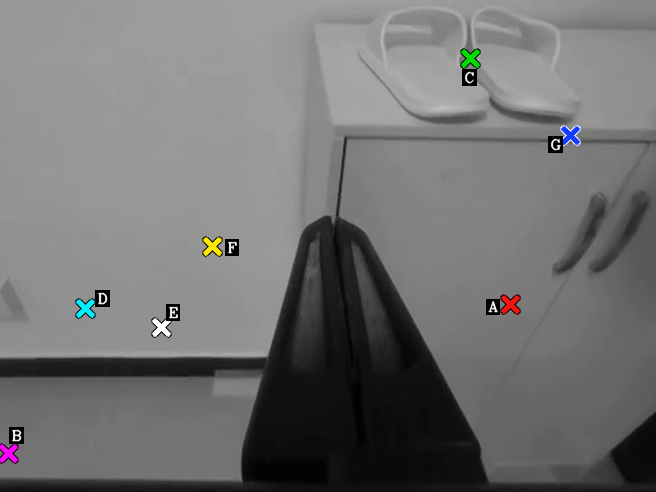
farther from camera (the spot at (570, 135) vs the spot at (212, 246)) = the spot at (212, 246)
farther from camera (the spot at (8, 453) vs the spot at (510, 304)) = the spot at (8, 453)
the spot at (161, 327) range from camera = 74.5 cm
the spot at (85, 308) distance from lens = 69.9 cm
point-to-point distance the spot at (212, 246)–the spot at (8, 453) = 51.2 cm
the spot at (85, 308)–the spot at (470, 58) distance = 66.0 cm
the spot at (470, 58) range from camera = 35.8 cm
